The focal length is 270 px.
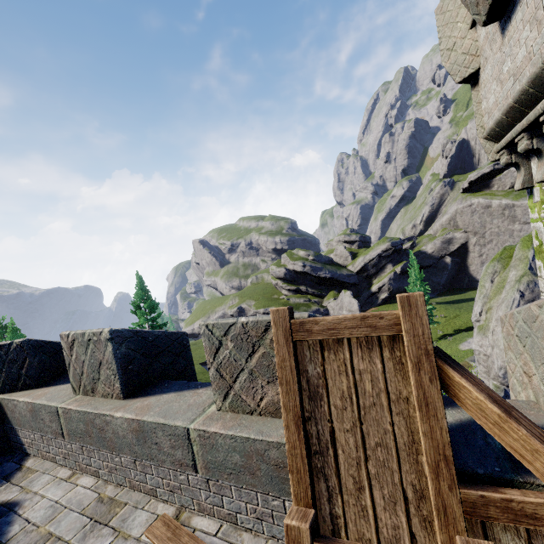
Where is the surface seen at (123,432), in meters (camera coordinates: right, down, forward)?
(-1.88, 2.03, 3.44)

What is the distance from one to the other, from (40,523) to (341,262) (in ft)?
204

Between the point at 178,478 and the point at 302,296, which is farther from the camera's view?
the point at 302,296

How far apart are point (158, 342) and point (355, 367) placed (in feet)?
11.8

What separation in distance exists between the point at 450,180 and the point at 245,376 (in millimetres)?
83803

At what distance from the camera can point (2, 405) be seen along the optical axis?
16.6ft

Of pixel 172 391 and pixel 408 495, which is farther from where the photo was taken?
pixel 172 391

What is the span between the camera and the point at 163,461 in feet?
10.4

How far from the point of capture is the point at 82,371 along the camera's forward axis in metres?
4.25

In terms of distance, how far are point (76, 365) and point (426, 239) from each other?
225ft

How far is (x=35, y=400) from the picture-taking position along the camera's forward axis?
452 centimetres

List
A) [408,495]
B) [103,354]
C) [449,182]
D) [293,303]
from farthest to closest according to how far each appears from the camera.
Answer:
[449,182] → [293,303] → [103,354] → [408,495]

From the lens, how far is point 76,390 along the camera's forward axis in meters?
4.42

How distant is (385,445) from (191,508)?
100 inches

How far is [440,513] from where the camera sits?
5.48ft

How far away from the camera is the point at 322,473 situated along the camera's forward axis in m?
2.00

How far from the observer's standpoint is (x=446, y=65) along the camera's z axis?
6043mm

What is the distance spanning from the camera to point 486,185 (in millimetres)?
54031

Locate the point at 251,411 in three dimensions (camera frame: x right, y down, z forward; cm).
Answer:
(-22, 149, 289)

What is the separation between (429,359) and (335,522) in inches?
54.1

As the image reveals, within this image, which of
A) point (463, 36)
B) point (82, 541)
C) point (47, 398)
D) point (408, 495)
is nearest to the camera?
point (408, 495)

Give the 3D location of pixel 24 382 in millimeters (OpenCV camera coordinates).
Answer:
(-4686, 2098, 5145)
